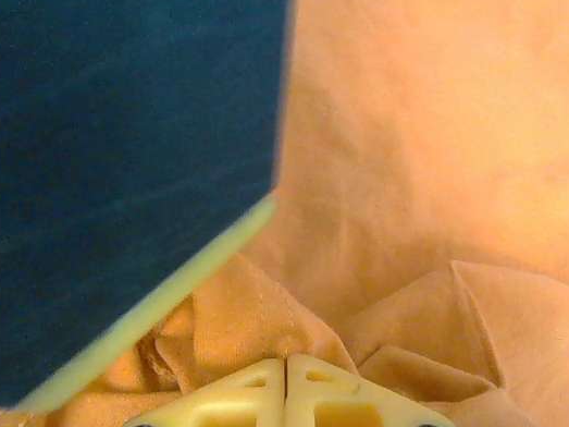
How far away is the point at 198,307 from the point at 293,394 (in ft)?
0.119

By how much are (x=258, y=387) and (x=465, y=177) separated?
0.129m

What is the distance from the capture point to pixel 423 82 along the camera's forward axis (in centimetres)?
18.3

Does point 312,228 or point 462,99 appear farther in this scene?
point 462,99

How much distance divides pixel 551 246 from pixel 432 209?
5.5 centimetres

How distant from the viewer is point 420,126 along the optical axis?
0.567ft

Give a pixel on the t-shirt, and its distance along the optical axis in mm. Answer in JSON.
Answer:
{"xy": [454, 154], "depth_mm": 173}

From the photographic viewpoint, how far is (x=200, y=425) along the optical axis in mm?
70

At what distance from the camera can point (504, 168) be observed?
0.177m

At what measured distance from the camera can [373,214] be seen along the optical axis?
0.144 m

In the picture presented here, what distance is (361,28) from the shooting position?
0.608 feet

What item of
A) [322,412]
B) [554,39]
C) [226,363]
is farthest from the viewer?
[554,39]

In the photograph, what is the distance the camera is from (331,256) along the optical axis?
5.17 inches

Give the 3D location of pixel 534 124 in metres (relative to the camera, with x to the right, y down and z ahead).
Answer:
(0.113, -0.040, 0.192)

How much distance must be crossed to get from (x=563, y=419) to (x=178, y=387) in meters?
0.126

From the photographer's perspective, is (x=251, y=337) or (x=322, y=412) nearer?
(x=322, y=412)

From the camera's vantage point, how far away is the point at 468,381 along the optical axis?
10.8cm

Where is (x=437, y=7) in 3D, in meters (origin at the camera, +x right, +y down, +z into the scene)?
(0.074, -0.099, 0.205)
